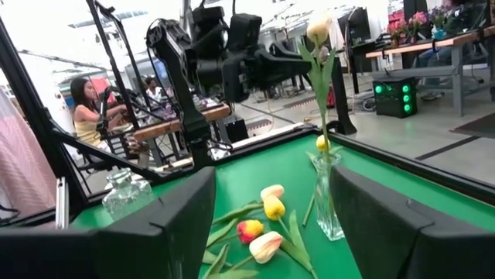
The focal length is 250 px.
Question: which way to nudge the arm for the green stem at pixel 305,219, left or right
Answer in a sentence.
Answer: With respect to the fingers, the green stem at pixel 305,219 is located on the right.

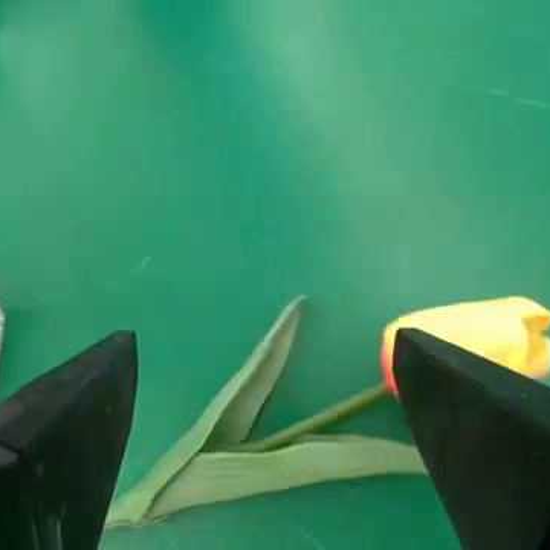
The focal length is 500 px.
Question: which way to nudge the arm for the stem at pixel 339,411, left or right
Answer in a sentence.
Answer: With respect to the fingers, the stem at pixel 339,411 is located on the right.

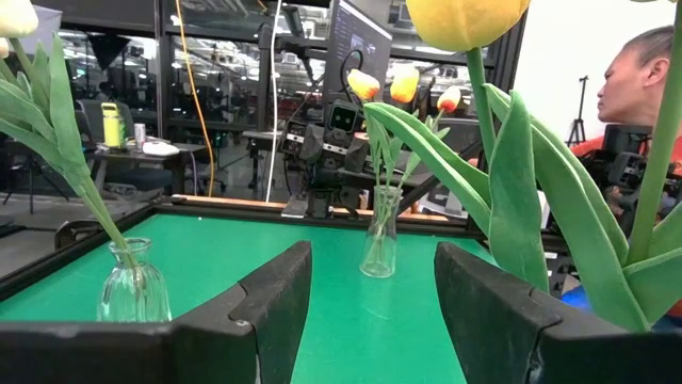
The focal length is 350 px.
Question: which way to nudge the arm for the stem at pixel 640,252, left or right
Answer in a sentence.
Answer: With respect to the fingers, the stem at pixel 640,252 is located on the right.

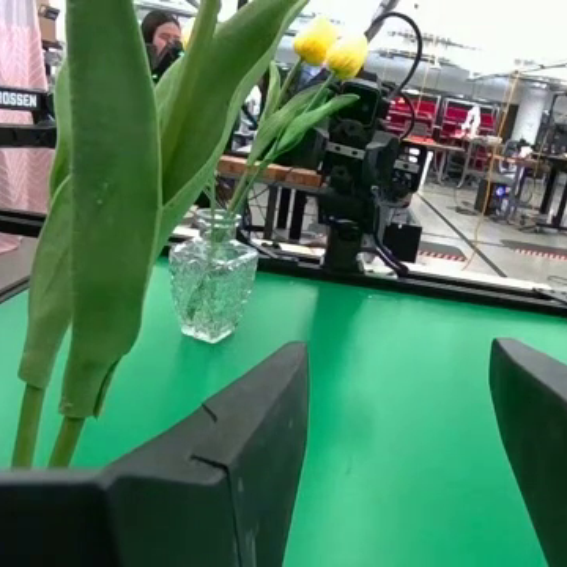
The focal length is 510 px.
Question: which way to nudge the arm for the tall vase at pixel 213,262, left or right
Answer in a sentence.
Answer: With respect to the fingers, the tall vase at pixel 213,262 is located on the left.

